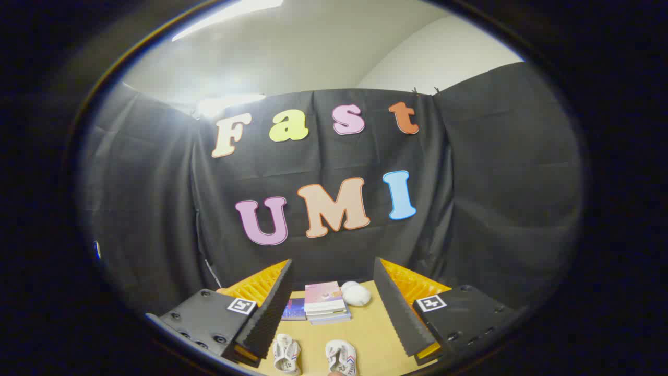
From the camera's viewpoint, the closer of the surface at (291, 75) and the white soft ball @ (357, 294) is the white soft ball @ (357, 294).
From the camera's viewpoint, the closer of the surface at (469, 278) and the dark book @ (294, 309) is the dark book @ (294, 309).
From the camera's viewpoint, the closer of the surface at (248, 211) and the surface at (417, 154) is the surface at (248, 211).
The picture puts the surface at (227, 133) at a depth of eighty-nine centimetres.
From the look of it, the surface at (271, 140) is ninety-one centimetres from the camera.
